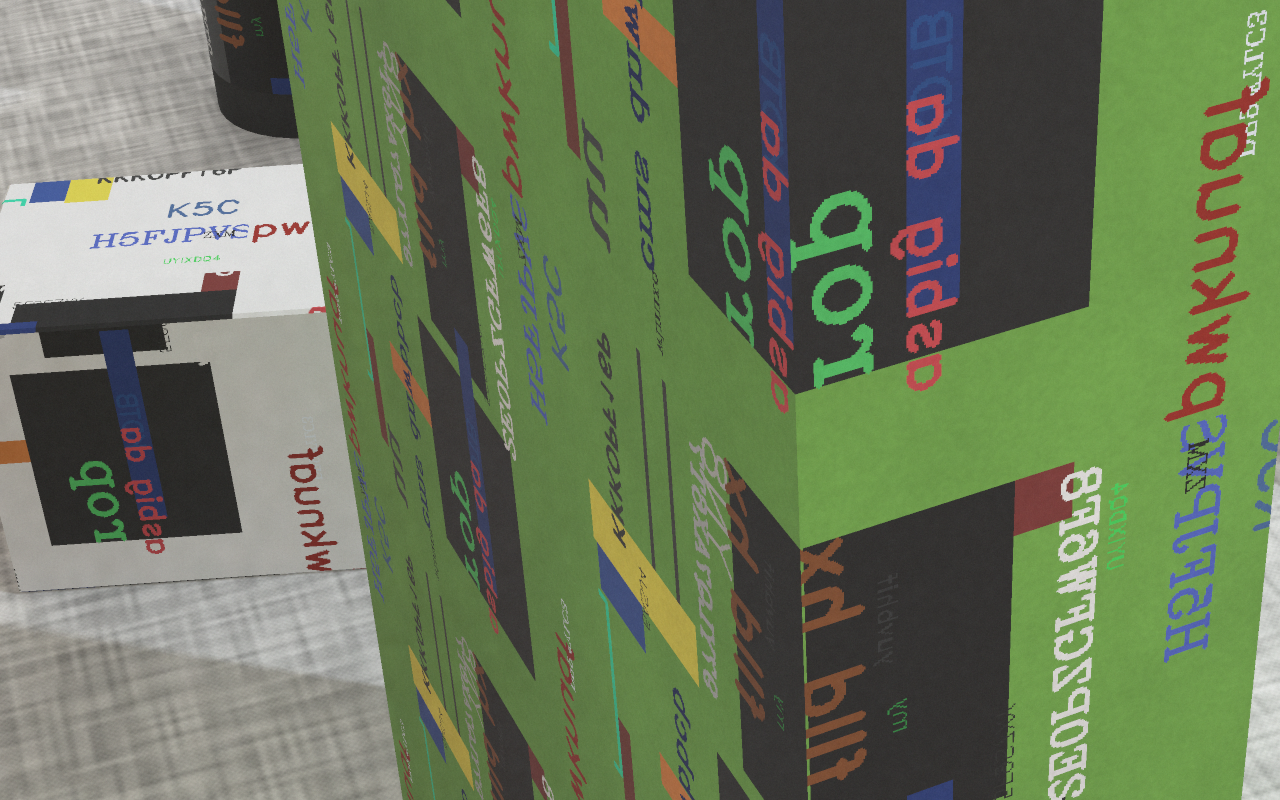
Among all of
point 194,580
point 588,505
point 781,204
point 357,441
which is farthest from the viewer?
point 194,580

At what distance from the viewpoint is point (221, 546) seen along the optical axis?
575 millimetres

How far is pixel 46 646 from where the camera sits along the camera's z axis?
22.23 inches

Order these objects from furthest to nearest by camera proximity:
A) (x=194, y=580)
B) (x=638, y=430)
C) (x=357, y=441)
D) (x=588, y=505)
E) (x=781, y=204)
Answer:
(x=194, y=580), (x=357, y=441), (x=588, y=505), (x=638, y=430), (x=781, y=204)

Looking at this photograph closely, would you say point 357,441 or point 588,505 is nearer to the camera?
point 588,505

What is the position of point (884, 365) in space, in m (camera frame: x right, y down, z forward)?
(0.023, -0.003, 0.238)

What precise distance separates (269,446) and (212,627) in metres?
0.04

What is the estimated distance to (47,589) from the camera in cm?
58.0

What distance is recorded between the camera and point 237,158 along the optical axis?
751 mm

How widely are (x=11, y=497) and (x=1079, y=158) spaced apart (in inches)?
14.98

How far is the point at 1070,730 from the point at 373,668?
11.62 inches

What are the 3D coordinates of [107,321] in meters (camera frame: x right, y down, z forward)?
(-0.116, -0.017, 0.541)

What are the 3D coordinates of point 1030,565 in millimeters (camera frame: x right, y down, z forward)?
(41, 17, 261)

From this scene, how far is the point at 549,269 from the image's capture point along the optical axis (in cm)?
30.2

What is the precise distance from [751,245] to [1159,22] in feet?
0.14

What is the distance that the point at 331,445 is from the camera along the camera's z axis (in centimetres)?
56.0

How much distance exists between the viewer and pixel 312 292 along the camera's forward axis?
54.6 cm

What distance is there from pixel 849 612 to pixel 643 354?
41 mm

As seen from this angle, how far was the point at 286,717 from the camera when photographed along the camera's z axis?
0.54 meters

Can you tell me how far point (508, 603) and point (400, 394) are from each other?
48 millimetres

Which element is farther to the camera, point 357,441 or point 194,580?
point 194,580

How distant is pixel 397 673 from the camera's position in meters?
0.47

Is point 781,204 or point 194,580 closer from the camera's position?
point 781,204
